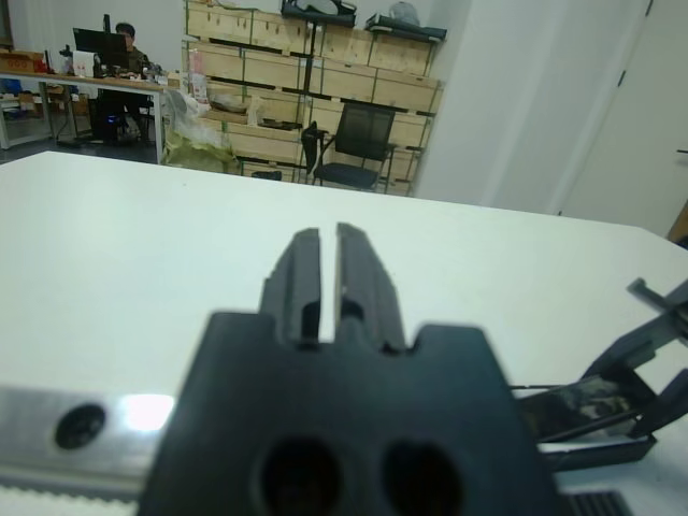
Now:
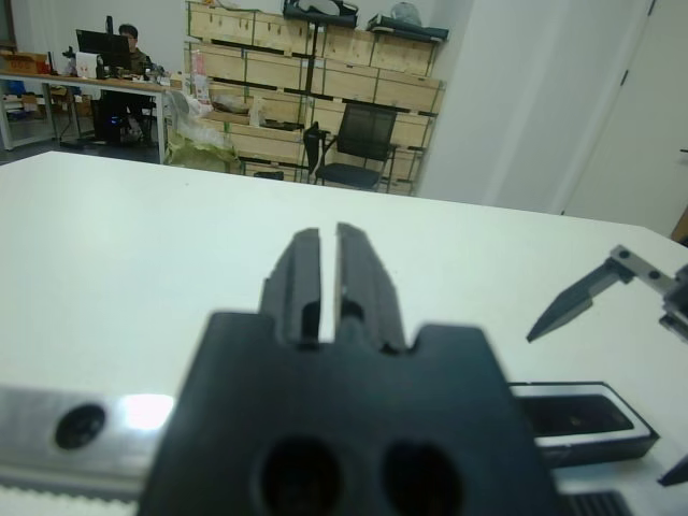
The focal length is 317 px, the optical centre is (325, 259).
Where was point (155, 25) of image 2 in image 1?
[153, 24]
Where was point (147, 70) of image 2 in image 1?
[145, 69]
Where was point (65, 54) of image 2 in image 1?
[61, 52]
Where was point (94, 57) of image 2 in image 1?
[91, 56]
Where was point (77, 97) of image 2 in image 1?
[74, 96]
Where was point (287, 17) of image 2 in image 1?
[285, 16]
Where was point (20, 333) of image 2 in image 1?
[16, 337]
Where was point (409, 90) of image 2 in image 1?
[407, 90]
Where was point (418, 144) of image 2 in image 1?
[416, 144]
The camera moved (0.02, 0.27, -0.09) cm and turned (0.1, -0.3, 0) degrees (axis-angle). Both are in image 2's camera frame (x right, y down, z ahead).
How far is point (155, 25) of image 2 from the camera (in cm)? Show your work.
Same point in image 1: (153, 24)
Lens distortion: small
With the camera's turn undone = (153, 24) rotated by (-0.1, 0.3, 0) degrees = (155, 26)
Disparity in y = 26 - 25 = 1 px, too small to triangulate
Depth ≈ 303.6 cm
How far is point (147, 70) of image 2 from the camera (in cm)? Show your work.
Same point in image 1: (145, 69)
Lens distortion: small
With the camera's turn undone = (145, 69) rotated by (-0.1, 0.3, 0) degrees = (147, 70)
Disparity in x = 147 - 147 = 0 px, too small to triangulate
Depth ≈ 294.0 cm
